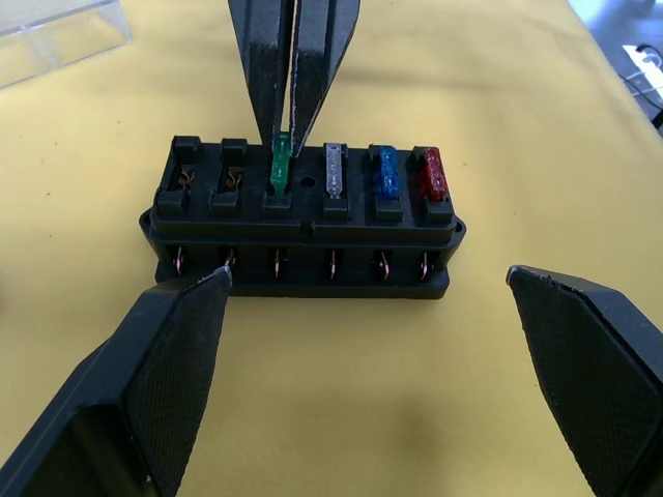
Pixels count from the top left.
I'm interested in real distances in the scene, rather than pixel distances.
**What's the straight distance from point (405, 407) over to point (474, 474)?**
Close to 2.3 cm.

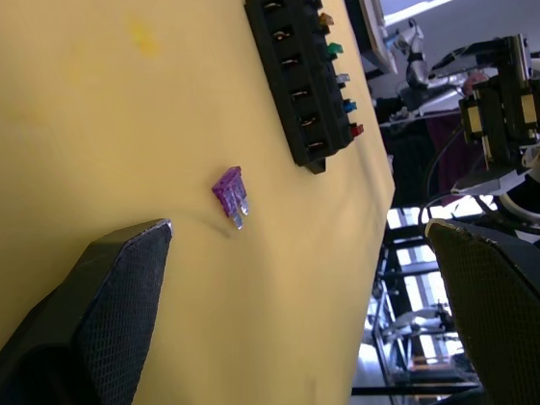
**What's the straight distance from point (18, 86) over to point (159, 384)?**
Close to 6.9 cm.

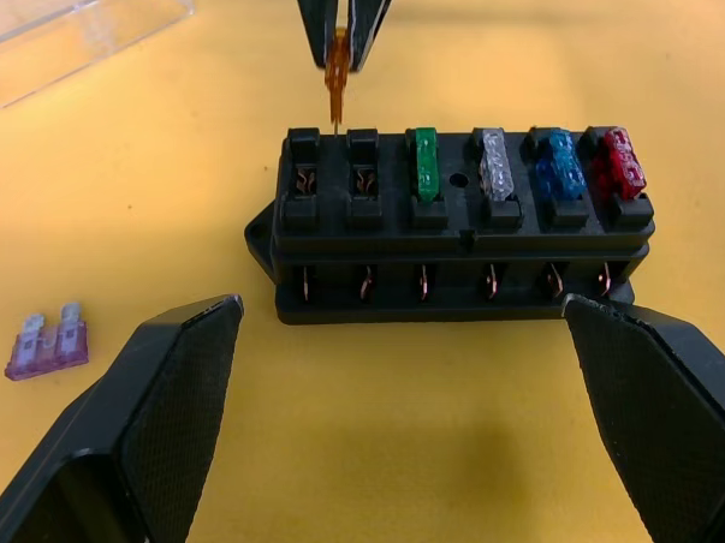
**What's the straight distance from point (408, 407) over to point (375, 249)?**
Close to 3.9 cm.

